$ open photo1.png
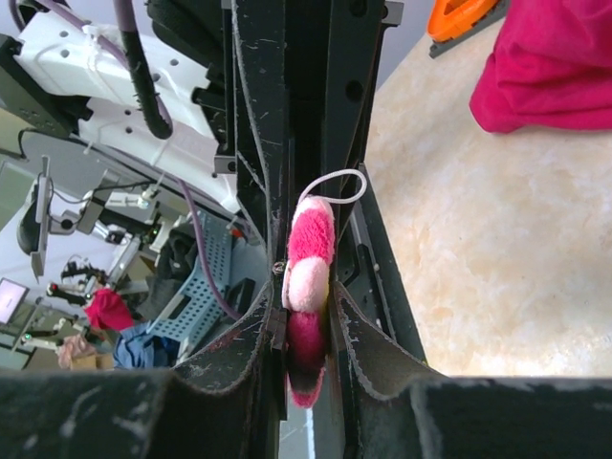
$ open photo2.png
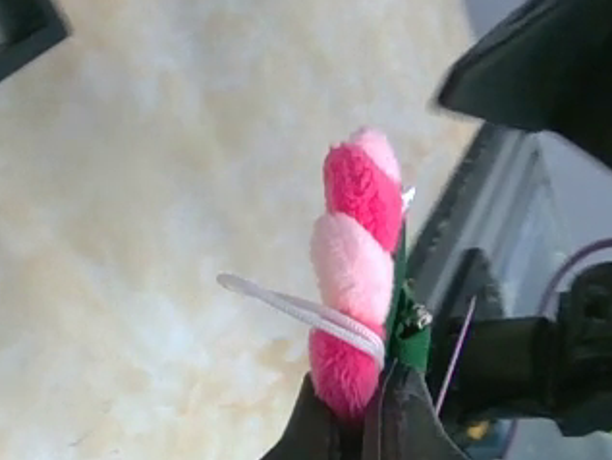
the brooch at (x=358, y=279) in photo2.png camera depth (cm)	12.5
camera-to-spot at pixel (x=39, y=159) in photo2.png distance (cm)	27.8
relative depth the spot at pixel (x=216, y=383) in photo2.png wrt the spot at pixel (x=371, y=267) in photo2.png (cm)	21.1
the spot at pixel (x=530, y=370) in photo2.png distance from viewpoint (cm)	47.0
